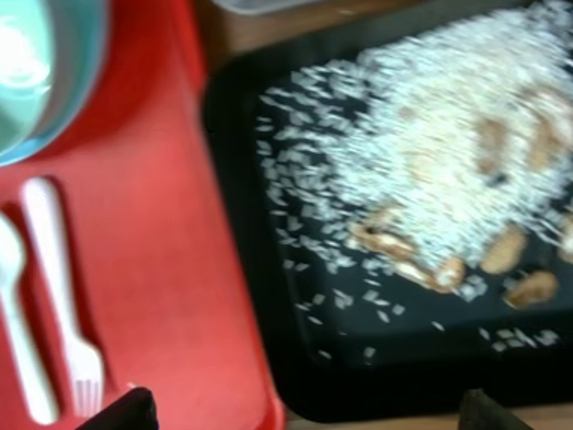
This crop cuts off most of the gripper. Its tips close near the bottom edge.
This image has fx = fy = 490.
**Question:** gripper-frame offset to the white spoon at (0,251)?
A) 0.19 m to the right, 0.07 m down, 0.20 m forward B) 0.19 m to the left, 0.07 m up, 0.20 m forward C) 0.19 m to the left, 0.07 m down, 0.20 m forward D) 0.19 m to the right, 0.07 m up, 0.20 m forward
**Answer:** C) 0.19 m to the left, 0.07 m down, 0.20 m forward

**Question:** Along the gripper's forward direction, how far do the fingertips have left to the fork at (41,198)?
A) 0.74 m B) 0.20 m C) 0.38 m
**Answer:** B) 0.20 m

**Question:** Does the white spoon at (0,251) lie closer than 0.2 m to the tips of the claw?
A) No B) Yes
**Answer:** A) No

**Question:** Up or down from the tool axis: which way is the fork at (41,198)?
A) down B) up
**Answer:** A) down

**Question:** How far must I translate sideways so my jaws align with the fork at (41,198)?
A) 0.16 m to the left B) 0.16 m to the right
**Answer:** A) 0.16 m to the left

